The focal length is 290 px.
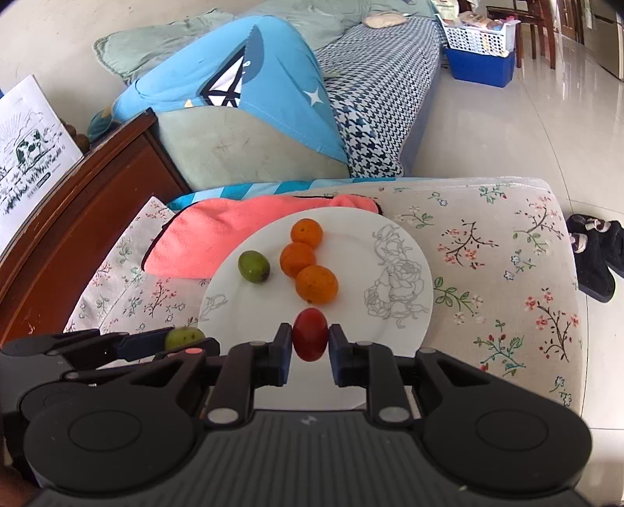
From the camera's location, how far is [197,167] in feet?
1.567

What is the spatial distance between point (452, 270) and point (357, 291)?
8.4 cm

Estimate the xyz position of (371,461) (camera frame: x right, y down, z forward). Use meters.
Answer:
(0.012, 0.037, 0.043)

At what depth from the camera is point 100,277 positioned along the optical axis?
1.188 ft

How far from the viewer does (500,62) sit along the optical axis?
0.955 meters

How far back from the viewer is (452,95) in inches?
44.70

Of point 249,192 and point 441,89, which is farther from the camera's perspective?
point 441,89

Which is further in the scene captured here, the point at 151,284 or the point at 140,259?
the point at 140,259

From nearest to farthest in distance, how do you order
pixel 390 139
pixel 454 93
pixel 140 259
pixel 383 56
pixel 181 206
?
pixel 140 259 < pixel 181 206 < pixel 390 139 < pixel 383 56 < pixel 454 93

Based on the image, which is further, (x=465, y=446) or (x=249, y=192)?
(x=249, y=192)

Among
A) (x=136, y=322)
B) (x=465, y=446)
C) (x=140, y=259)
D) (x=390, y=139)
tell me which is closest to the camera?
(x=465, y=446)

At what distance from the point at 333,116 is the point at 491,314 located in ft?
0.993

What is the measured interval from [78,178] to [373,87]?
0.553 m

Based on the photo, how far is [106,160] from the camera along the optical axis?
13.83 inches

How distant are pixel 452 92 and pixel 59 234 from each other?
1.618m

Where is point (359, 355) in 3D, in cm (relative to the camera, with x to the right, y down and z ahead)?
(1.9, 3.4, 10.0)

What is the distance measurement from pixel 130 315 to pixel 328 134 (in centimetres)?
34.9

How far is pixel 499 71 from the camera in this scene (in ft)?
3.308

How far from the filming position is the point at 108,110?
1.495 feet

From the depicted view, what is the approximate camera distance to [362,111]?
0.415 metres

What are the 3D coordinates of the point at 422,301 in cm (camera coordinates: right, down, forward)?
(8.4, 2.8, 19.9)

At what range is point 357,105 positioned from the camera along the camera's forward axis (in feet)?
1.334

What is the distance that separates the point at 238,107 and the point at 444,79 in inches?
61.32
